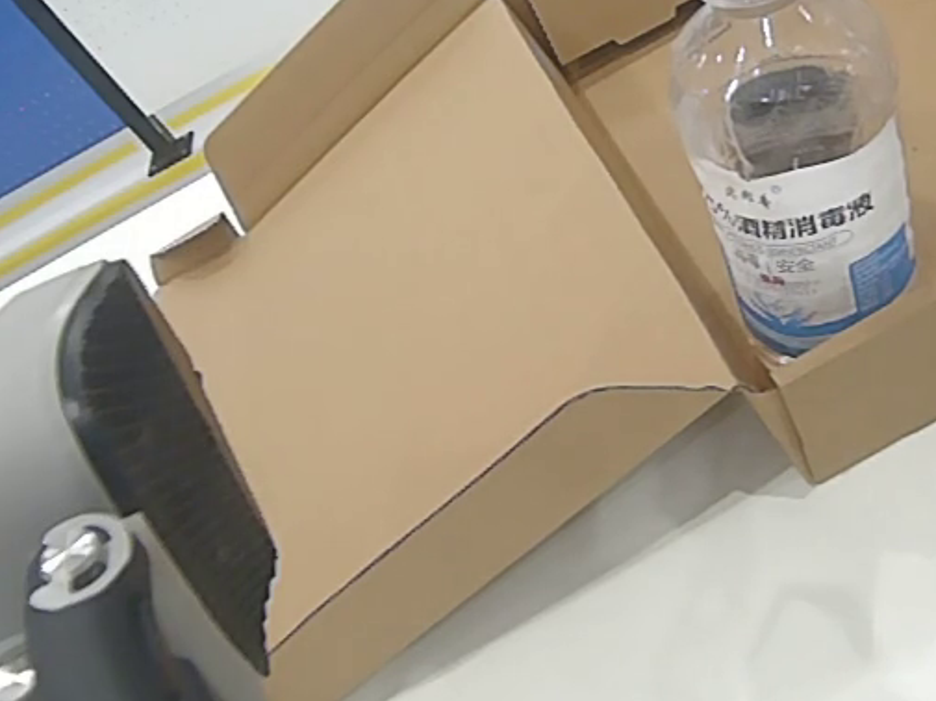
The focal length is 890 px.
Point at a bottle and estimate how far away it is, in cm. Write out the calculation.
Pixel: (779, 76)
Edges: (683, 138), (896, 67)
Size in the image = sqrt((896 - 683)^2 + (138 - 67)^2) = 225 px
Physical size: about 6.1 cm
Depth = focal length * physical size / size in the image = 890 * 6.1 / 225 = 24.1 cm
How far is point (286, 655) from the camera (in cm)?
27.8
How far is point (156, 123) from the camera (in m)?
2.485
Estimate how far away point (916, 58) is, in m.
0.426
